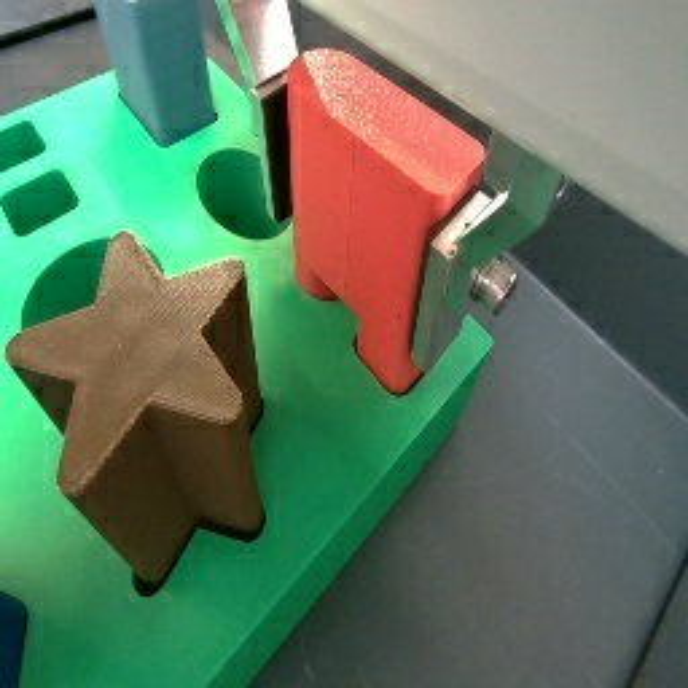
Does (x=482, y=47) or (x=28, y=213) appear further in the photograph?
(x=28, y=213)

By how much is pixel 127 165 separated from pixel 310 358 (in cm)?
12.1

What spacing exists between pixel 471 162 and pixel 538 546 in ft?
0.43

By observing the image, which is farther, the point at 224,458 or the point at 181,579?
the point at 181,579

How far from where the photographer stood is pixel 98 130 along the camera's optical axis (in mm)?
210

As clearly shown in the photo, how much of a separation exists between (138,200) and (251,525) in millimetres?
129

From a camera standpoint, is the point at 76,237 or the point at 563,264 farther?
the point at 563,264

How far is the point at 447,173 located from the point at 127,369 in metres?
0.08

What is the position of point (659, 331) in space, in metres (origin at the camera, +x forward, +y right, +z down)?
(0.209, 0.163, -0.005)

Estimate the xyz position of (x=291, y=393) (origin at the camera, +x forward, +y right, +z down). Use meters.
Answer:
(0.147, -0.016, 0.013)

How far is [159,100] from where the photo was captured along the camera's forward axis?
0.19 m

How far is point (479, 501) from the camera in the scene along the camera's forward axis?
0.606 feet

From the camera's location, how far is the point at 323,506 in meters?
0.13

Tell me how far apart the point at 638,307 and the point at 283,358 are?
185 millimetres

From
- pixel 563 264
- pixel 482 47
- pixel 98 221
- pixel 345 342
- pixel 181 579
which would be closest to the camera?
pixel 482 47

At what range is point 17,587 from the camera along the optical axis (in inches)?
4.52

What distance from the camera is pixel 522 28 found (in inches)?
2.54

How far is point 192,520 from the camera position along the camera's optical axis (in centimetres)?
11.9

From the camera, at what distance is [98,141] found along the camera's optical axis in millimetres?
206

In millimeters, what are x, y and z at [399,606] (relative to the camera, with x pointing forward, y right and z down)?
(164, 25, 77)

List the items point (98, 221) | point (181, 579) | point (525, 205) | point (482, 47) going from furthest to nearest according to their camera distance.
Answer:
point (98, 221) → point (181, 579) → point (525, 205) → point (482, 47)

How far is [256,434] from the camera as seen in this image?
14.0 cm

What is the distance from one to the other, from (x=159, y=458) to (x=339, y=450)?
0.06 metres
